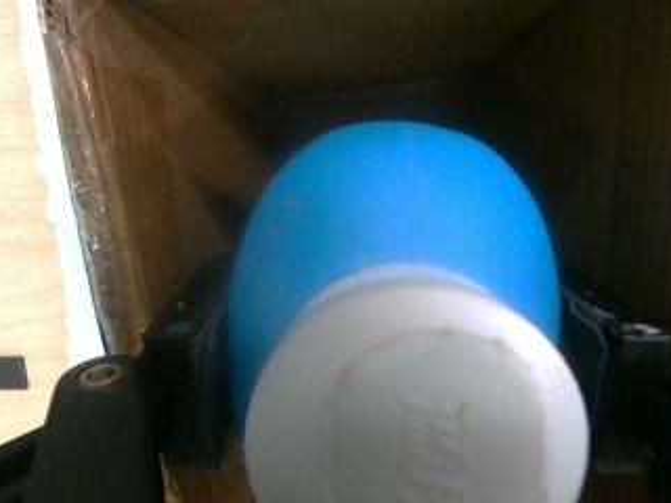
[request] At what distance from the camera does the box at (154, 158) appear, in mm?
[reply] 86 mm.
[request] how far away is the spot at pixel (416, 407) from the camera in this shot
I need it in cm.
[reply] 5.2 cm.
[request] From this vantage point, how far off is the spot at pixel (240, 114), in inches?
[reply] 5.8 in.
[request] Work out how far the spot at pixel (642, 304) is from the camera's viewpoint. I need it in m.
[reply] 0.073 m.
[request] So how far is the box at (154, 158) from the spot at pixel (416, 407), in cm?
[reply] 6.6 cm.
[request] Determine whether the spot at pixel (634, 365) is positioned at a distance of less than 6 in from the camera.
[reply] Yes.
